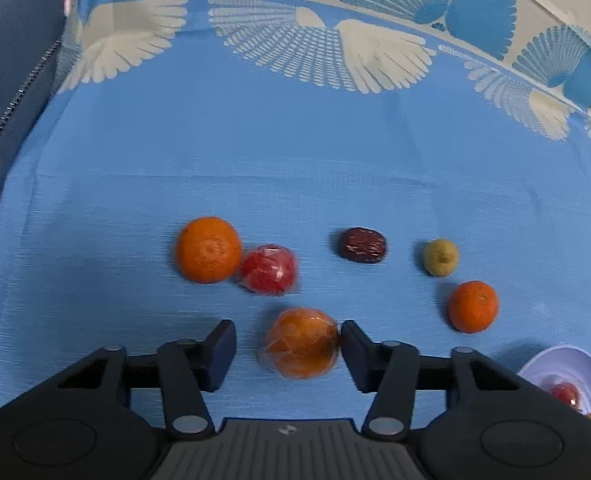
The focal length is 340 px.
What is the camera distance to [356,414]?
0.559ft

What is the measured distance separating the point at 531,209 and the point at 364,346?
0.276 m

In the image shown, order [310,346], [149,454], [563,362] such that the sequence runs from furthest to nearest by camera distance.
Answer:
1. [563,362]
2. [310,346]
3. [149,454]

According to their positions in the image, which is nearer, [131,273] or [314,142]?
[131,273]

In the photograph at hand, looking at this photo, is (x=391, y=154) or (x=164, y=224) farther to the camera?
(x=391, y=154)

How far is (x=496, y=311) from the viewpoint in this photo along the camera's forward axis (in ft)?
0.639

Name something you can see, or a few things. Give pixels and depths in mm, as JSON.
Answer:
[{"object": "small yellow-green fruit", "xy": [440, 257], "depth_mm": 215}, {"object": "red wrapped fruit", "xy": [270, 268], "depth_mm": 176}, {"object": "bare orange", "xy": [208, 256], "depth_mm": 171}, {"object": "smaller orange", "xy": [473, 306], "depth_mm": 193}, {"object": "dark red date", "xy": [363, 245], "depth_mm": 208}]

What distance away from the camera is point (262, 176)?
23.3 centimetres

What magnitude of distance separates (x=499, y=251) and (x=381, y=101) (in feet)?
0.573

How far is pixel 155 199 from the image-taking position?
0.209 metres

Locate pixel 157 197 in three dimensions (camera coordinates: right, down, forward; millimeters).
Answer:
(-92, -29, 209)

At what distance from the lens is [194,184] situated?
0.721 ft

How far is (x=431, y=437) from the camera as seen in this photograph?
52 mm

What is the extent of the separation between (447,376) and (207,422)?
0.212ft

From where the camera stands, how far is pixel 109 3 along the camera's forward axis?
258 millimetres

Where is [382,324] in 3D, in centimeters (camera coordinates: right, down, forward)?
(5.5, 5.3, 20.0)

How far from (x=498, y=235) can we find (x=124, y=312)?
28.8cm

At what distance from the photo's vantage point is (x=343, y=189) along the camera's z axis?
240 millimetres
